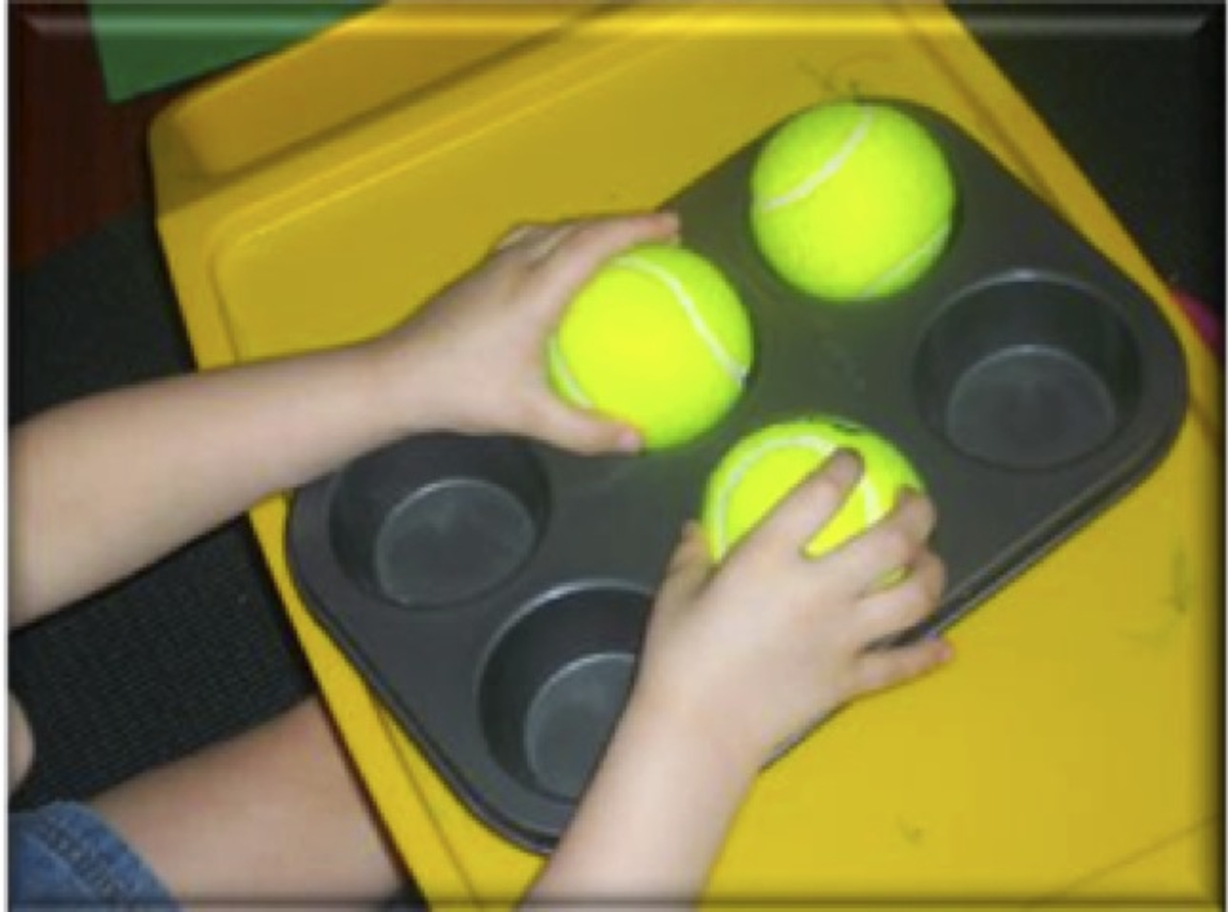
Query: Edge to edge, how wide is the empty muffin cup at x=1029, y=372? Roughly is fine. Don't use digits.
Result: Seven centimetres
Query: Exceeds 10 centimetres in width: the green object at x=851, y=200?
Result: No
Query: how far between the metal muffin tin at x=593, y=535 and the tennis ball at x=789, y=467
Roughly is fine. Don't use digits.
Result: Seven centimetres
Query: What's your best estimate of how long the metal muffin tin at x=593, y=535 is? Roughly is fine. Don't use digits.
Result: Twenty-eight centimetres
Query: What's the camera depth reading for the green object at x=851, y=200? Roughly is fine. Don't use digits.
Result: Ninety-five centimetres
